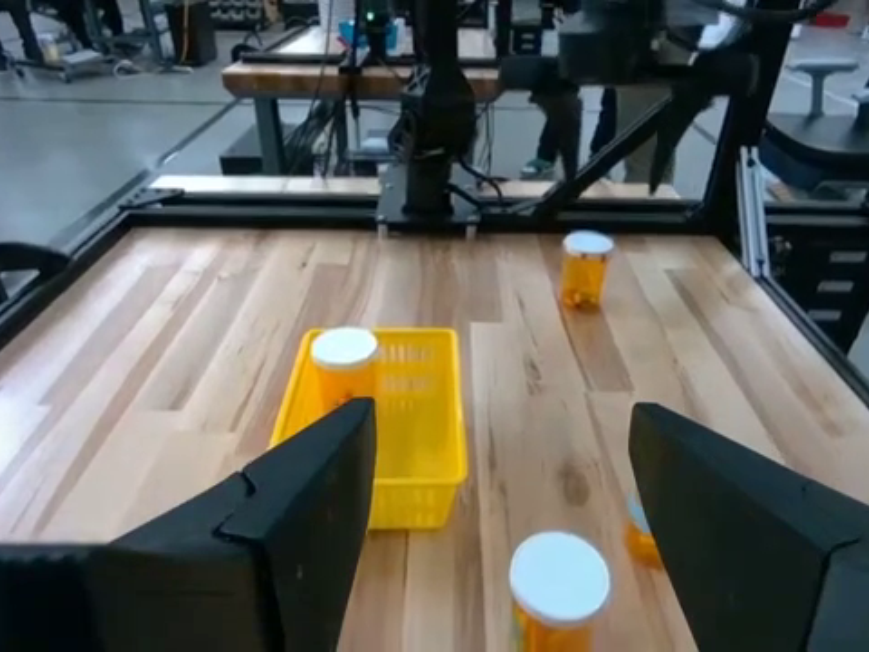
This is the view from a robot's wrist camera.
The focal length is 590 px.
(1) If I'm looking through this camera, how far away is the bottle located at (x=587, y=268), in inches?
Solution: 22.3 in
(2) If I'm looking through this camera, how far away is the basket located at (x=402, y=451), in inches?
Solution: 16.3 in
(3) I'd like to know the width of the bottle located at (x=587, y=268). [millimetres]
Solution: 43 mm
